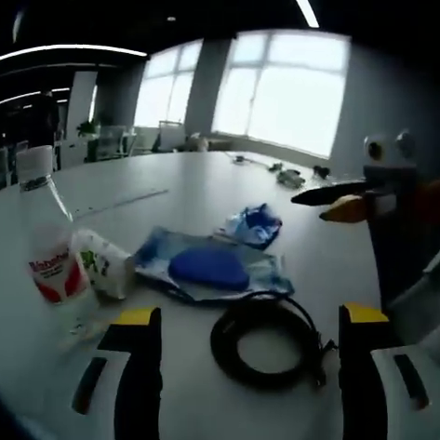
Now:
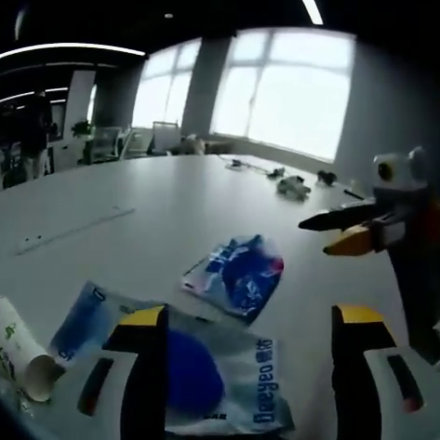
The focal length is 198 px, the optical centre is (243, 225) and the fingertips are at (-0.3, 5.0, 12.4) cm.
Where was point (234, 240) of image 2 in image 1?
[247, 209]
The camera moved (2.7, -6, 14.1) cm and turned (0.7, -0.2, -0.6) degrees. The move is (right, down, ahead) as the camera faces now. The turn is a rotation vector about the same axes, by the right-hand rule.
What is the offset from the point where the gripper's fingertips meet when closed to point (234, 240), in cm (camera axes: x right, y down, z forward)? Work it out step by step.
Match in image 1: (247, 209)
Lens distortion: small
With the camera's turn undone = (247, 209) rotated by (-0.7, 0.2, 0.6) degrees = (248, 211)
Parallax in y = 211 − 240 = -29 px
Pixels from centre = 211 − 225 = -14 px
Depth = (focal length × move down − pixels from centre × move ahead) ÷ parallax = (198 × (-6) − (-14) × 14.1) ÷ (-29) = (-1188 − (-197.4)) ÷ (-29) = -990.6 ÷ (-29) = 34.2 cm
Right of the camera = (x − centre x) × depth ÷ focal length = (234 − 243) × 34.2 ÷ 198 = -1.6 cm
Down from the camera = (y − centre y) × depth ÷ focal length = (240 − 225) × 34.2 ÷ 198 = 2.6 cm
From the fingertips = (right, down, depth) − fingertips = (-1.6, 2.6, 34.2) − (-0.3, 5.0, 12.4) = (-1.3, -2.4, 21.8) cm
Between the fingers? no
